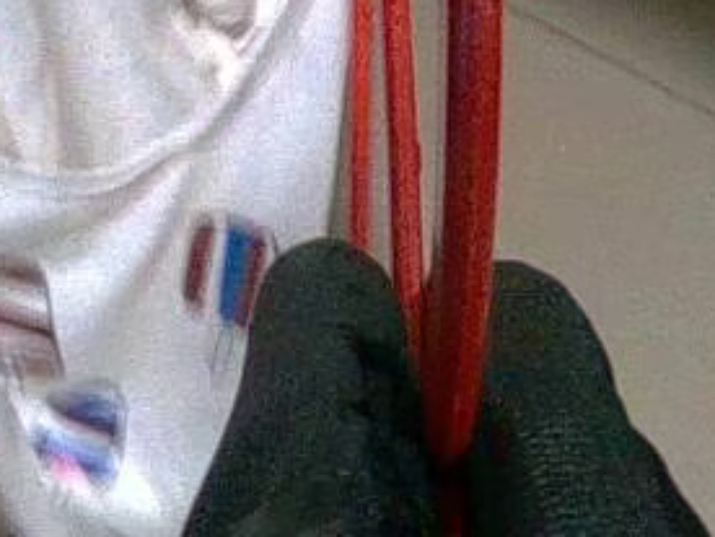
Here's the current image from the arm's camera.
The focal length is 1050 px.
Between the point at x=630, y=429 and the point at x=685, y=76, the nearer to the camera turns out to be the point at x=630, y=429.
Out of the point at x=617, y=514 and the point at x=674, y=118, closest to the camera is the point at x=617, y=514.
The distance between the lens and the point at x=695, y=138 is 894 millimeters.
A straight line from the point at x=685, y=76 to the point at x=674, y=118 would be 42 millimeters long.
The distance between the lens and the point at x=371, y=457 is 64 millimeters.
